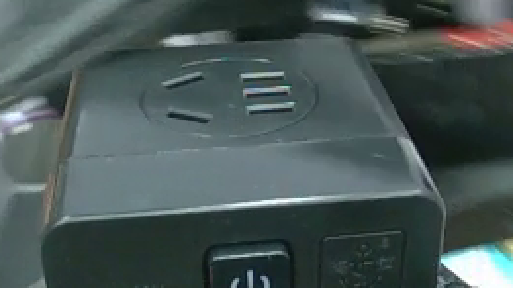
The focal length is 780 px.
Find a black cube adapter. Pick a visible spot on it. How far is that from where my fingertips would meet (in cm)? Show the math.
Where the fingertips would meet: pixel (252, 280), depth ≈ 14.9 cm
Black cube adapter: pixel (243, 241), depth ≈ 11.2 cm
Forward = object depth - fingertip depth = 11.2 - 14.9 = -3.7 cm
Right of the fingertips ≈ 0.0 cm
Down from the fingertips ≈ -1.0 cm
Total distance = √(forward² + right² + down²) = √((-3.7)² + 0.0² + (-1.0)²) = 3.8 cm
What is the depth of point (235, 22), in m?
0.21
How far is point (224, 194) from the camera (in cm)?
11.0
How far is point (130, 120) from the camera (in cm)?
12.8
